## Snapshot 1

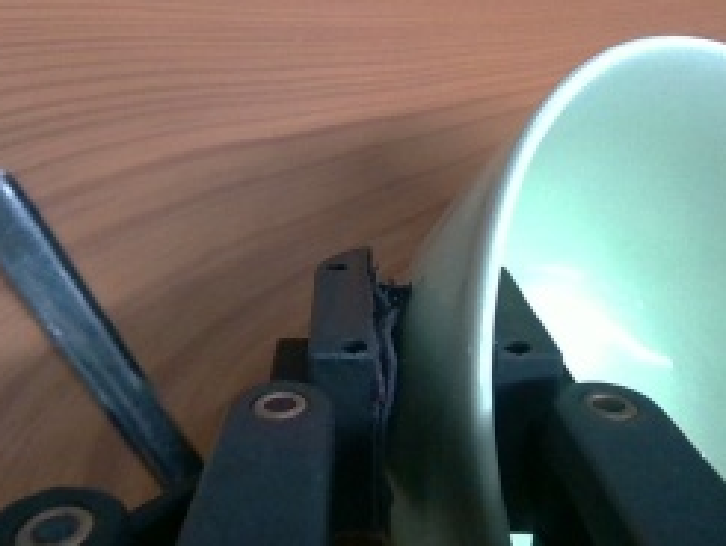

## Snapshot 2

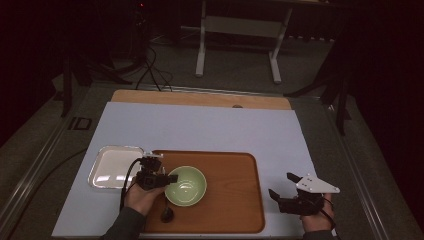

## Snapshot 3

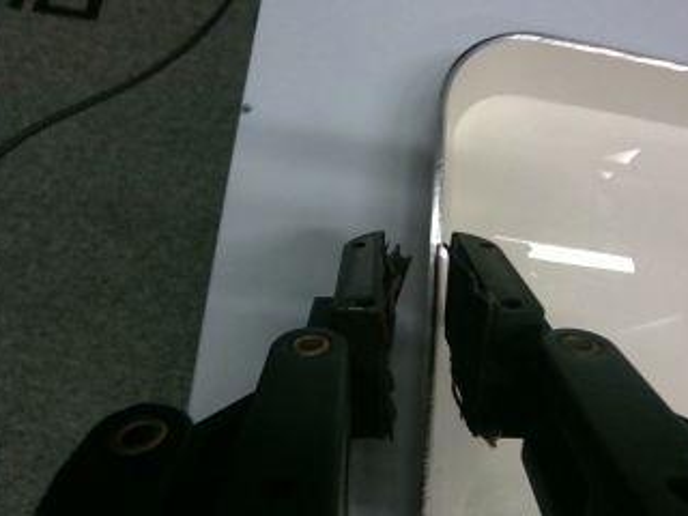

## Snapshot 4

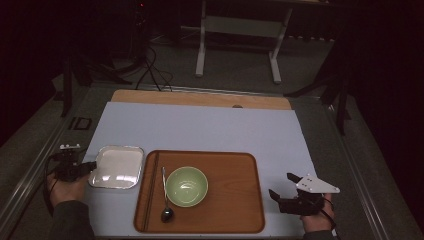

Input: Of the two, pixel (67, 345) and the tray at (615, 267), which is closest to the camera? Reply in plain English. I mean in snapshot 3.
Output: Comparing pixel (67, 345) and the tray at (615, 267), the smaller distance from the camera belongs to the tray at (615, 267).
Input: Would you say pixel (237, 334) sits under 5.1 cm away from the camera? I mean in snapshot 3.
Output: no
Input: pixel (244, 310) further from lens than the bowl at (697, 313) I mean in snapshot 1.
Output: no
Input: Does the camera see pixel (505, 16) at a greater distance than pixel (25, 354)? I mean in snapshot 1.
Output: yes
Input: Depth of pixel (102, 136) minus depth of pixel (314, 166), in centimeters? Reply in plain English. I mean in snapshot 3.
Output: From the camera, pixel (102, 136) is more distant than pixel (314, 166) by 65.5 cm.
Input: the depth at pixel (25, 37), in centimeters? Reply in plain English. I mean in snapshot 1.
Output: Pixel (25, 37) is at a depth of 11.6 cm.
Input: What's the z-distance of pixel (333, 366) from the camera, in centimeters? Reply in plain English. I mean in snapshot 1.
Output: The distance between the lens and pixel (333, 366) is 7.6 cm.
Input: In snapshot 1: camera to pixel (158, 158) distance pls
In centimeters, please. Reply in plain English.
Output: From where the picture was taken, pixel (158, 158) is about 12.2 cm away.
